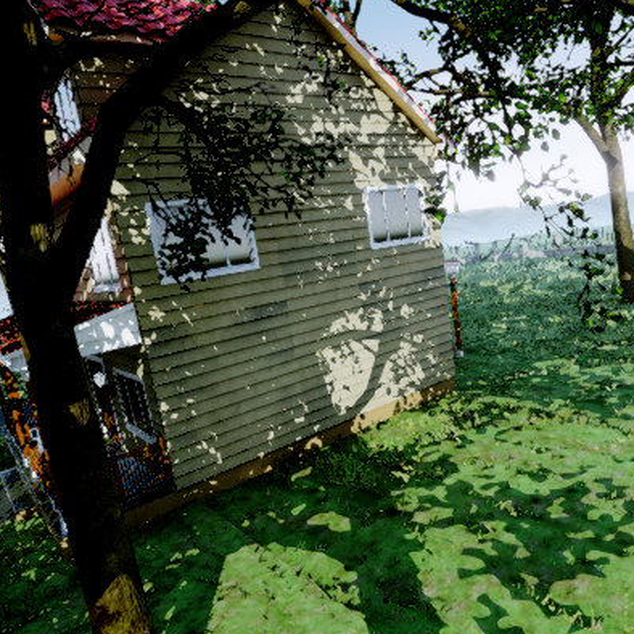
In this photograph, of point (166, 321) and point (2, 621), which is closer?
point (2, 621)

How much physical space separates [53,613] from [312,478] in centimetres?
466

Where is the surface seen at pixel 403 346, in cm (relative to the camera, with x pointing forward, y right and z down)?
(1273, 216, 77)

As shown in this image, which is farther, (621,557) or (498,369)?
(498,369)

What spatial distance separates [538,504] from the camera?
768 centimetres

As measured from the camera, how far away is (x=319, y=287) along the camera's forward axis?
1117 centimetres

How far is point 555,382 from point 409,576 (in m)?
8.60

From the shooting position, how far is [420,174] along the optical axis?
12.9 m

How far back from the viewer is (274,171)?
1046cm

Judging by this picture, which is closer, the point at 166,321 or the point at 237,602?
the point at 237,602

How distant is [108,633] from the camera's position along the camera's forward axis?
4.42 metres

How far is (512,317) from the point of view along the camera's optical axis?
2211 centimetres

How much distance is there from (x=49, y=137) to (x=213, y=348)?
7486 millimetres

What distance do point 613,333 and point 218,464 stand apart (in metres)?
13.5

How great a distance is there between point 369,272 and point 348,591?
23.9 feet

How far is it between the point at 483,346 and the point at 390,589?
13190mm

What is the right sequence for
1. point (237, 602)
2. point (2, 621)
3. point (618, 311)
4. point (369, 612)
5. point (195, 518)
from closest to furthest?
point (369, 612) < point (237, 602) < point (2, 621) < point (195, 518) < point (618, 311)

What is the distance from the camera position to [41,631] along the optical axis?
6.64m

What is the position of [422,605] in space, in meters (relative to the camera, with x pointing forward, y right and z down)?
(5.93, 1.27, 3.48)

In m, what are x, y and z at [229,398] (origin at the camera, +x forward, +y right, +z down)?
(9.94, -1.69, 1.60)

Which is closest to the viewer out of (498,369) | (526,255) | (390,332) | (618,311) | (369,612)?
(369,612)

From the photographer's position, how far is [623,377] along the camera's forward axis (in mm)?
12793

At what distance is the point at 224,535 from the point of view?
26.9 feet
